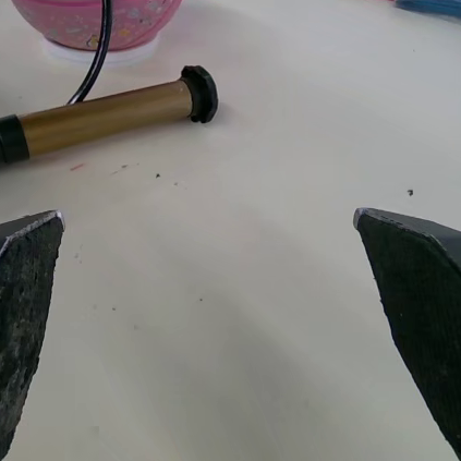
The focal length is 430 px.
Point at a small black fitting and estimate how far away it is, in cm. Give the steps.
Location: (196, 79)
Edges: (194, 65), (207, 122)
Apparent span = √((207 - 194)² + (122 - 65)²) = 58 px
True span ≈ 4.2 cm
Distance = focal length · true span / apparent span = 430 · 4.2 / 58 = 31.1 cm
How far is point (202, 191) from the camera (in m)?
0.28
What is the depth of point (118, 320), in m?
0.20
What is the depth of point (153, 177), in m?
0.29
